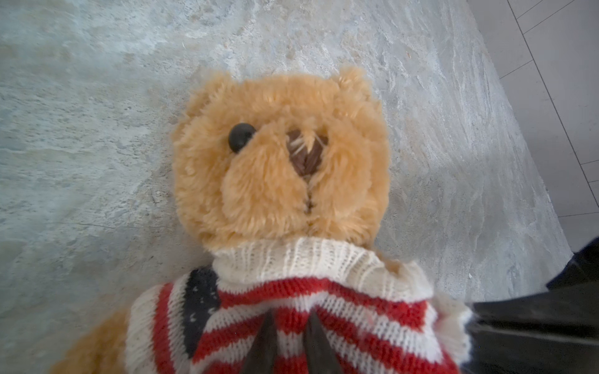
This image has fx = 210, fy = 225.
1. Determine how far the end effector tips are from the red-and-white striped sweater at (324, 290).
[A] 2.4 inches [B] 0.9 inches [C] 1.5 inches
B
